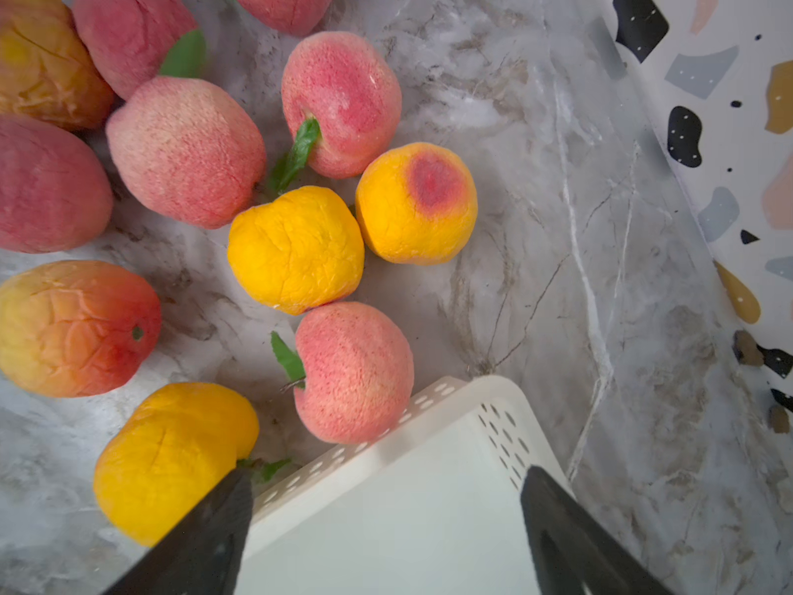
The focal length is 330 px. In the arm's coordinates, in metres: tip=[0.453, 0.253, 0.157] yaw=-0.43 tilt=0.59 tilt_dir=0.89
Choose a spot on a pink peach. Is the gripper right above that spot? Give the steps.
Pink peach: at (354, 371)
Where the gripper would land: (365, 421)
Gap right in the image ≈ -0.006 m
Gap up in the image ≈ 0.025 m
Image right, in the arm's axes = (cos(yaw), sin(yaw)) = (cos(-0.43), sin(-0.43)) = (0.909, -0.417)
Image up, in the arm's axes = (-sin(yaw), cos(yaw)) = (0.417, 0.909)
Move = gap right × image right + gap up × image up = -0.006 × (0.909, -0.417) + 0.025 × (0.417, 0.909) = (0.005, 0.025) m
New position = tip + move = (0.453, 0.253) + (0.005, 0.025) = (0.458, 0.278) m
Length of the move = √(0.005² + 0.025²) = 0.025 m
Lined up (within 0.02 m)? 0.025 ≥ 0.02, so no
